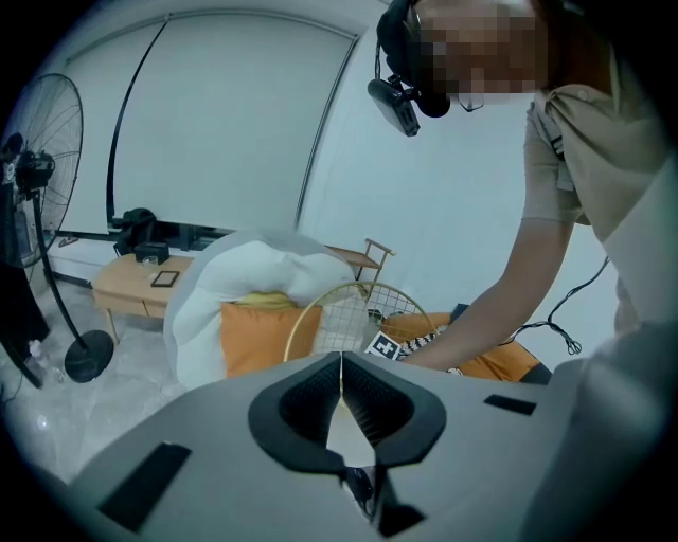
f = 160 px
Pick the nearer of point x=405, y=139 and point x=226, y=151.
Point x=226, y=151
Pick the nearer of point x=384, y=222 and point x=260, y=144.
Point x=260, y=144
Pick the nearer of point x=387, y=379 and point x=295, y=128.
Point x=387, y=379
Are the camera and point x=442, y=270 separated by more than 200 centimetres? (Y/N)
N
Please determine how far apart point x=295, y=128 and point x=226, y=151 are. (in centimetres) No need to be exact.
Approx. 53 centimetres
